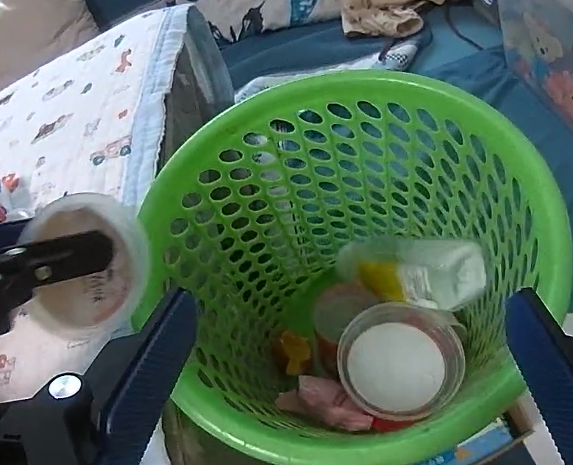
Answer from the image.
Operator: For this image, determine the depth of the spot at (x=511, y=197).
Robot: 10.9 inches
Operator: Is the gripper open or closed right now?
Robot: It's open.
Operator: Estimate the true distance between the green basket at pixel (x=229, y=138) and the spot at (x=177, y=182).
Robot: 2.1 inches
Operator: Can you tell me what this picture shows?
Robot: A gripper hovers over a green plastic basket holding a few containers and other small items, with a patterned white cloth to the left and blue fabric behind.
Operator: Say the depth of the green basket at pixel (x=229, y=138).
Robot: 13.1 inches
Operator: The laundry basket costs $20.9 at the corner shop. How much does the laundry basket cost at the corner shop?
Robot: It costs $20.9 at the corner shop.
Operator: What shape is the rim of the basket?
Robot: The rim of the basket is round.
